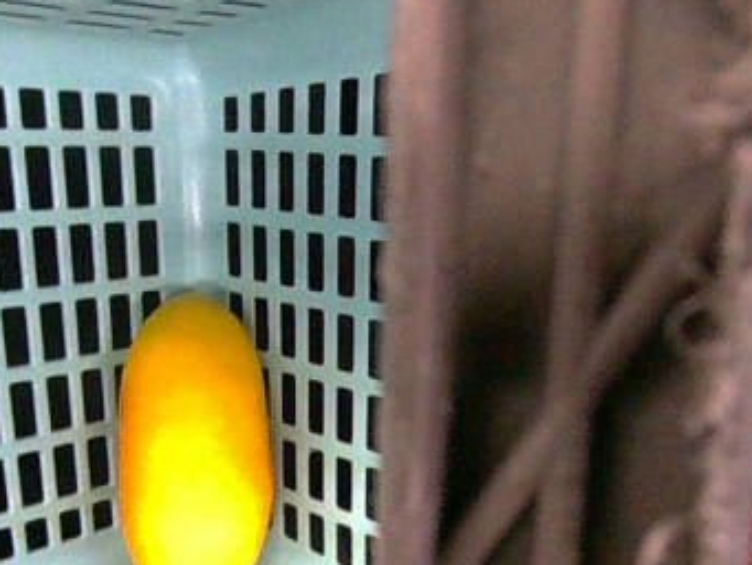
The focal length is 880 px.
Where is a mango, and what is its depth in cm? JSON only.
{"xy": [195, 455], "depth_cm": 29.7}
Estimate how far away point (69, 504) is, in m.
0.327
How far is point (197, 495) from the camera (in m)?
0.295
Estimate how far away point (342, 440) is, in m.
0.298
